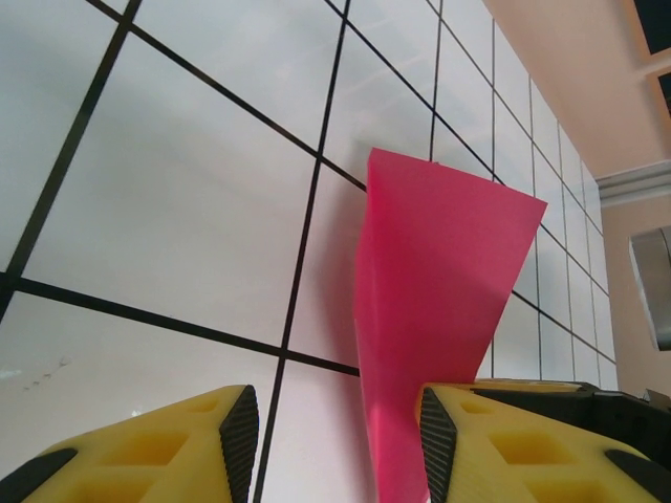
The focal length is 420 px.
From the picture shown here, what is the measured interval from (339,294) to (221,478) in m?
0.138

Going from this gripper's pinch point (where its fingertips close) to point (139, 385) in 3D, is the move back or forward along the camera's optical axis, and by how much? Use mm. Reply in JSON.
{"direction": "forward", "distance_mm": 41}

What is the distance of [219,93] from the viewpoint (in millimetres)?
175

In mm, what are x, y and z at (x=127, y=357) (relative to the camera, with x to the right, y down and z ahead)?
(-67, 34, 133)

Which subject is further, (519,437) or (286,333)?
(286,333)

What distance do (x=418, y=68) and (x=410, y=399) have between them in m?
0.241

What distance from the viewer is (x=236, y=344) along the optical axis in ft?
0.533

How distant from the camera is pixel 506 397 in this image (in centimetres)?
14.6

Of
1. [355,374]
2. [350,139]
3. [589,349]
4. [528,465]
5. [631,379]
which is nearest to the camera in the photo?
[528,465]

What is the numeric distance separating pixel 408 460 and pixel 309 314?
0.076 m

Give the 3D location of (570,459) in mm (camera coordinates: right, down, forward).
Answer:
(36, 31, 62)

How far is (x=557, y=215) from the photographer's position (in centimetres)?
50.0

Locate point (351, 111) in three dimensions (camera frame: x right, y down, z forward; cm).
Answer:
(1.0, -8.2, 23.9)

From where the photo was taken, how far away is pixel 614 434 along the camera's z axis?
13.2 cm

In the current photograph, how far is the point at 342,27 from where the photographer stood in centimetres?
24.6

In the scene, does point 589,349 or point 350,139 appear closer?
point 350,139

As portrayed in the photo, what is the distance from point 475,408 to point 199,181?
5.07 inches

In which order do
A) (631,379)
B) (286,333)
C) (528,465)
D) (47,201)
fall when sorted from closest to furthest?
1. (528,465)
2. (47,201)
3. (286,333)
4. (631,379)

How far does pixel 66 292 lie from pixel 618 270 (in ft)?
2.576

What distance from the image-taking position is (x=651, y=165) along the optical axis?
68.3 cm

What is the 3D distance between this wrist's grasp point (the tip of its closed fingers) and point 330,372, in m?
0.104

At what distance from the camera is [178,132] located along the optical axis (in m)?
0.159

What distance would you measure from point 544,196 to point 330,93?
0.347 m

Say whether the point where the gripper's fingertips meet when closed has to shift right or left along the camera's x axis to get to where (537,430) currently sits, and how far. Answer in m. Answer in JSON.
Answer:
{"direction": "right", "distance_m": 0.034}

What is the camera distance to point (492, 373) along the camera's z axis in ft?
1.027

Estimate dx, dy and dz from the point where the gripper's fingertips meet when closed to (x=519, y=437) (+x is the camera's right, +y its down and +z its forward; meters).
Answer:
(0.031, -0.002, -0.022)

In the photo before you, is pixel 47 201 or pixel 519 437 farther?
pixel 47 201
